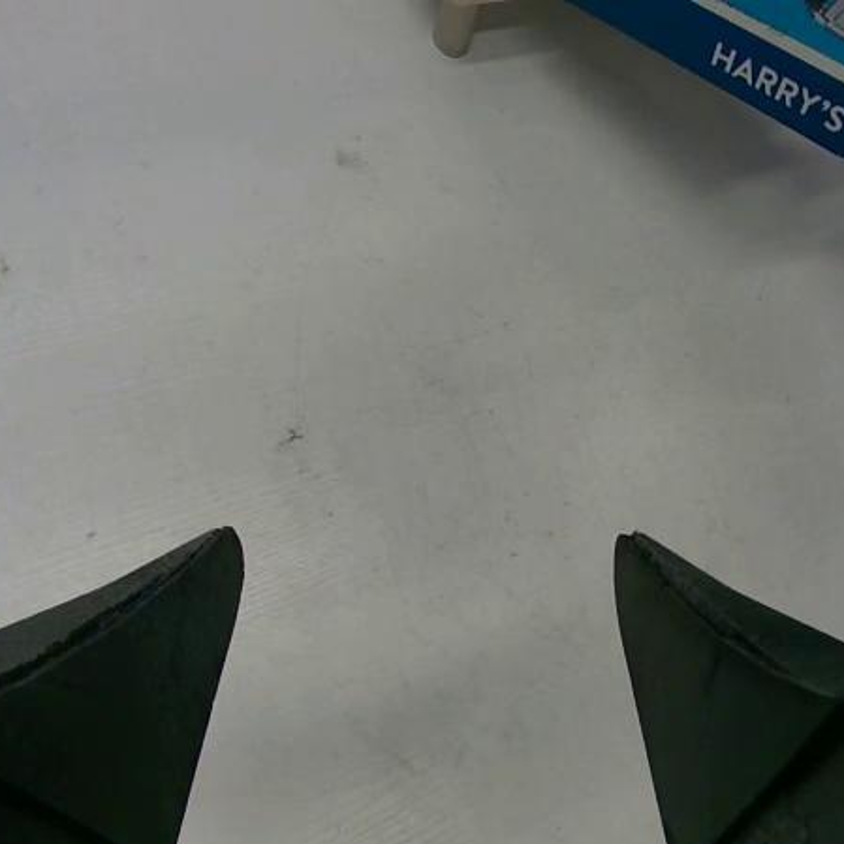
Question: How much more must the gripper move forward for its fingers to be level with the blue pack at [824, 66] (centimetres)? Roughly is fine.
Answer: 27 centimetres.

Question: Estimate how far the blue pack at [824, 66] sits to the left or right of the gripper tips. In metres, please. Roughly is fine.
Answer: Right: 0.17 metres.

